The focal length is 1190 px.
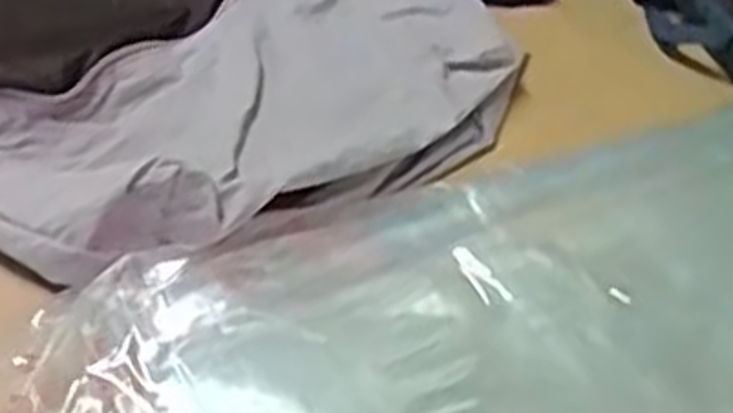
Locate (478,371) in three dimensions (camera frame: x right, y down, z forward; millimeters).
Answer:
(48, 72, 534)

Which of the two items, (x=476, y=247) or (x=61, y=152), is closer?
(x=476, y=247)

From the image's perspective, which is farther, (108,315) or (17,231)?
(17,231)

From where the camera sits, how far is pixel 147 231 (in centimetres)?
58.0

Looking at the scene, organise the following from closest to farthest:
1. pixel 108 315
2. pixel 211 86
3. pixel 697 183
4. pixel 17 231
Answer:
pixel 108 315, pixel 17 231, pixel 697 183, pixel 211 86

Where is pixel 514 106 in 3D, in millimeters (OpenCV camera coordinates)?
(91, -62, 751)

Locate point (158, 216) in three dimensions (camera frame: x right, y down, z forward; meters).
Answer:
(-0.102, 0.005, 0.578)

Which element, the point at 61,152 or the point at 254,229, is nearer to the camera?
the point at 254,229

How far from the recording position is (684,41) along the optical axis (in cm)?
81.1

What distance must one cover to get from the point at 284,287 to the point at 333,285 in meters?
0.024

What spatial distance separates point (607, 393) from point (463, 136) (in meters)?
0.214

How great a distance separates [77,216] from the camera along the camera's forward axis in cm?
57.1

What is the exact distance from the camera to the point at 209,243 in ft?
1.880

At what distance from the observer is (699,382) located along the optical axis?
53.9 centimetres

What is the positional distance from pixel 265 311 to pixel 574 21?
409 mm

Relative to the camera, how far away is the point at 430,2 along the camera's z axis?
2.588 feet

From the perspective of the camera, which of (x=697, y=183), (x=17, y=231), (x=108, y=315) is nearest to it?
(x=108, y=315)

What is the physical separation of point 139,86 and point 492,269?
261 mm

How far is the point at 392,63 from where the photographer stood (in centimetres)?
74.4

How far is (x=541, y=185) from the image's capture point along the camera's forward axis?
64.1 centimetres

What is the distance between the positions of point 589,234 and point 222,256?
0.185 meters

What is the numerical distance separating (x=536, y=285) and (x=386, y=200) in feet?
0.340

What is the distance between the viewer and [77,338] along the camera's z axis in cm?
51.4
